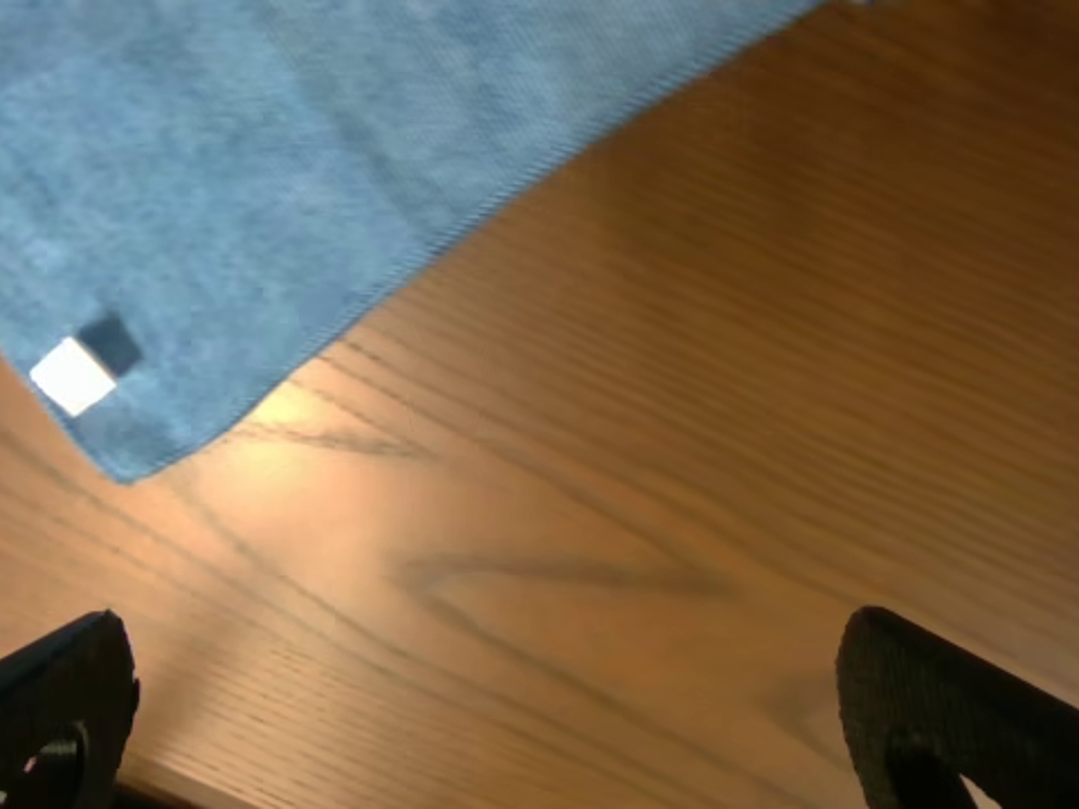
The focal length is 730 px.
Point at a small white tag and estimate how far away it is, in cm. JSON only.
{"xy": [70, 378], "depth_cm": 24.7}
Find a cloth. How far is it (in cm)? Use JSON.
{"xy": [187, 169], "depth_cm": 22.1}
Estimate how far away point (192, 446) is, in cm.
25.2
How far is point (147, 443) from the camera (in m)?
0.252
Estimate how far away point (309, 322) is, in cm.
23.2
